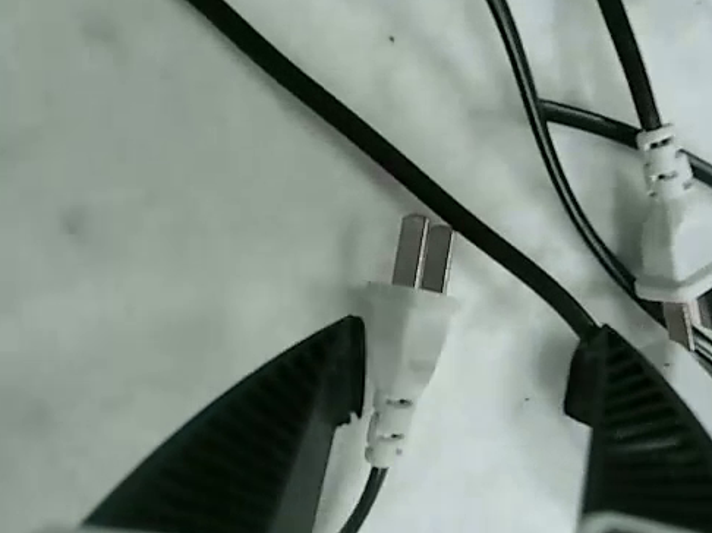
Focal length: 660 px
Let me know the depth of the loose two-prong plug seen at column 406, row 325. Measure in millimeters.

127

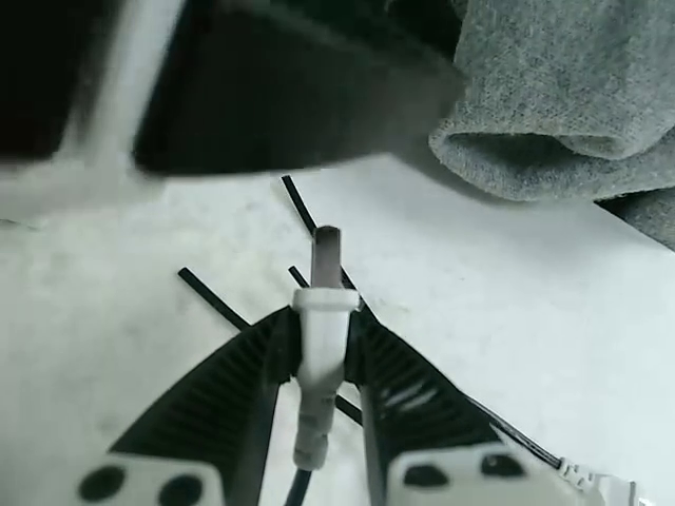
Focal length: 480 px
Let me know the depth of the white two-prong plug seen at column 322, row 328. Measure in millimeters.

122

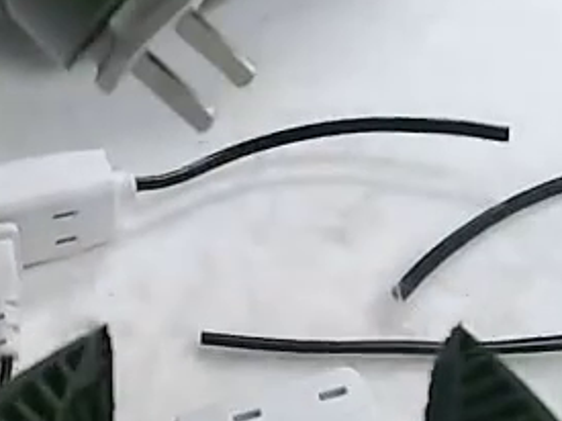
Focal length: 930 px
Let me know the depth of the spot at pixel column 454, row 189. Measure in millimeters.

280

